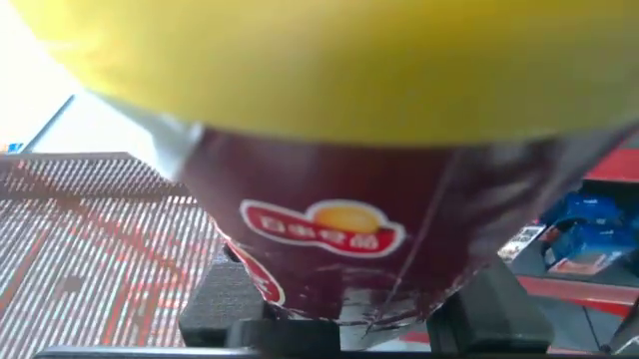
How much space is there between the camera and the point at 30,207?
0.479 metres

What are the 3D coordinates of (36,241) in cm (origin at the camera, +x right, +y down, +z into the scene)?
(-39.8, 8.0, 45.9)

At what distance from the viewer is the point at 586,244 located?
1.735 feet

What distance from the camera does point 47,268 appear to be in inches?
17.49

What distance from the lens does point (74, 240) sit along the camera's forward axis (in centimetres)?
46.3

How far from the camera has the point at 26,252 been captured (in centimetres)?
45.3

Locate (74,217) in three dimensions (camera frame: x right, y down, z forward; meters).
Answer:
(-0.358, 0.048, 0.477)

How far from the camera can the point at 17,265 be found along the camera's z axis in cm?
44.4

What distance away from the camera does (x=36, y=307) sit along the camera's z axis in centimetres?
42.2

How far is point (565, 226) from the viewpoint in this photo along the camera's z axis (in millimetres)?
570

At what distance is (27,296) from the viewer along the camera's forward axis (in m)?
0.427
